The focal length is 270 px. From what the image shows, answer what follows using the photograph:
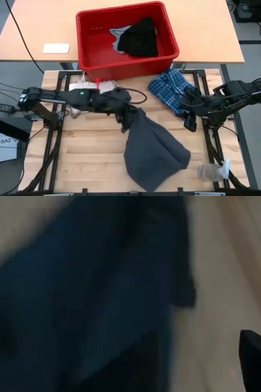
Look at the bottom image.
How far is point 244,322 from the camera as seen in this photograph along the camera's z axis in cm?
40.3

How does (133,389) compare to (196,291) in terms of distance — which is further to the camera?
(196,291)

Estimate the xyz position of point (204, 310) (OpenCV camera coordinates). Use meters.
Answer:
(0.118, 0.026, 0.421)

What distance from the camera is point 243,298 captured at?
0.41 metres

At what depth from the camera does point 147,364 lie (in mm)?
79

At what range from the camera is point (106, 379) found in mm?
68

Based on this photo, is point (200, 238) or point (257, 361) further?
point (200, 238)

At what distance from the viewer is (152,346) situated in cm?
9.1

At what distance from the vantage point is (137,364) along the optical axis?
7.5 centimetres

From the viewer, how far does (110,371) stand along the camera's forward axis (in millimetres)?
72

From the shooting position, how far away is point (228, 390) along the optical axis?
0.38m

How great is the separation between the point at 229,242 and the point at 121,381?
0.43 metres

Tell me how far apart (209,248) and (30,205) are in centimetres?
34.9

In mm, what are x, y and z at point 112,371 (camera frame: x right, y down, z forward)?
(-4, 20, 72)

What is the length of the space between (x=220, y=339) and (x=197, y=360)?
48 millimetres

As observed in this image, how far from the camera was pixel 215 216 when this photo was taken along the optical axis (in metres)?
0.47

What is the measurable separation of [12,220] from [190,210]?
1.087 feet

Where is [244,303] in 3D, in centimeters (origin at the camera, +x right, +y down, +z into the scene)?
(18.0, 1.5, 41.1)

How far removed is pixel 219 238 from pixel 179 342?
0.623 ft

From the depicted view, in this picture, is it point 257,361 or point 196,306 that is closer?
point 257,361
